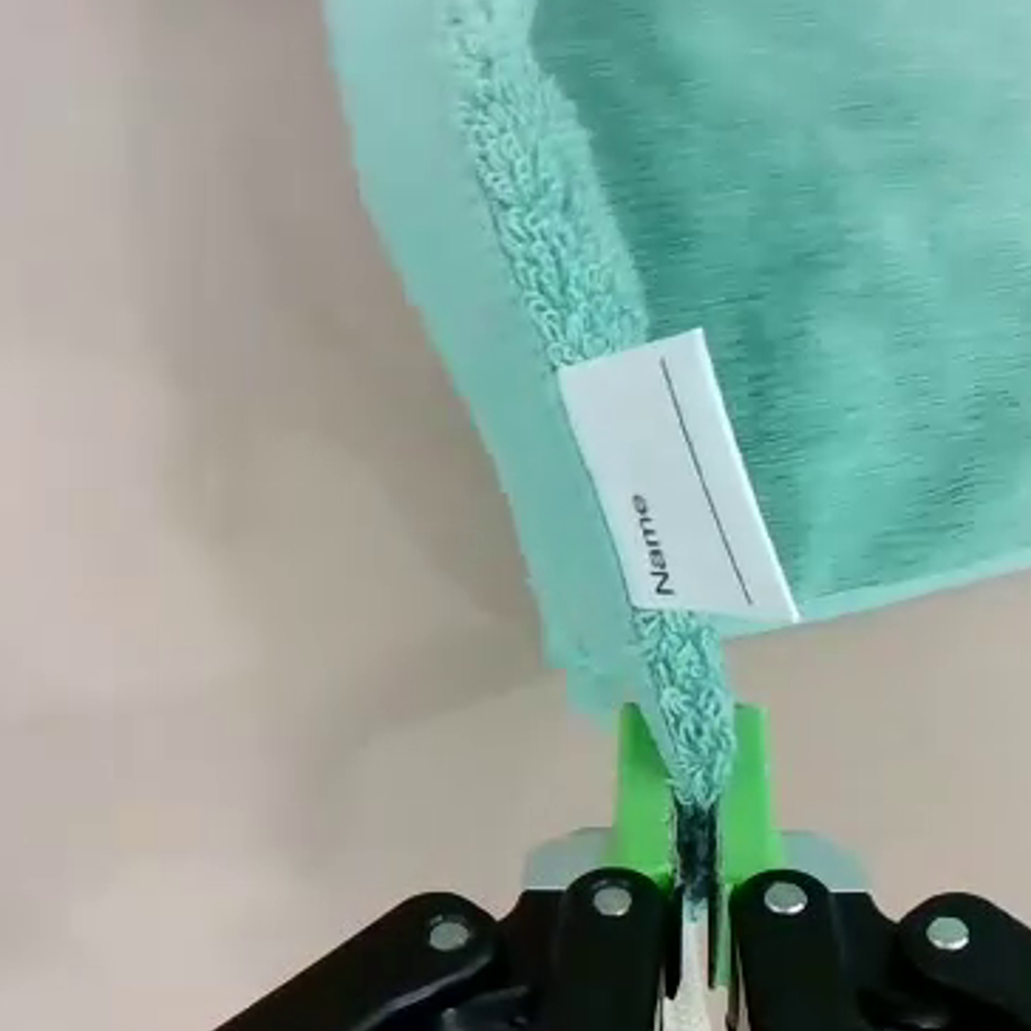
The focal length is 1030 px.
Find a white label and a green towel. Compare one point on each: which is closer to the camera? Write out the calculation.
White label: at (647, 414), depth ≈ 12.0 cm
Green towel: at (955, 106), depth ≈ 20.7 cm
Compare the depths: 12.0 < 20.7
Closer to the camera: white label
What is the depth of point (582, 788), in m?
0.247
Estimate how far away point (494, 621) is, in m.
0.228
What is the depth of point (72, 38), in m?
0.169
